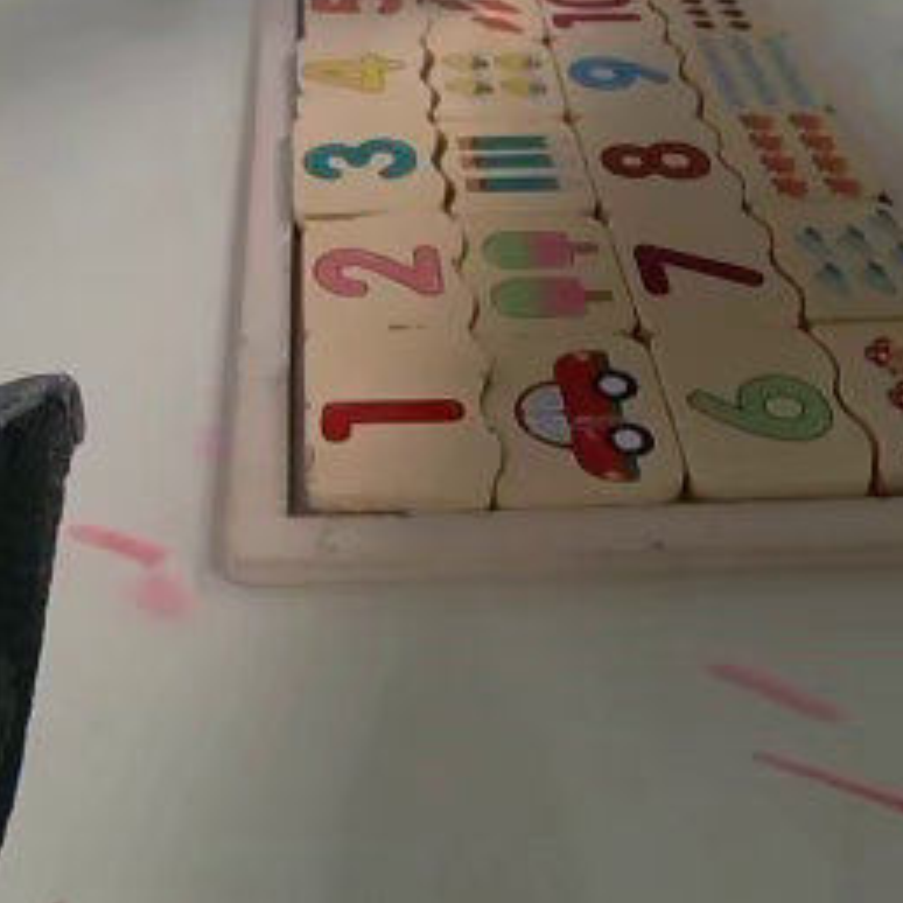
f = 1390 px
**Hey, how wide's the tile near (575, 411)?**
26 millimeters

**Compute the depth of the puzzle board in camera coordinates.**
232 millimeters

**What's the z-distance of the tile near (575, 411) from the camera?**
211 millimeters

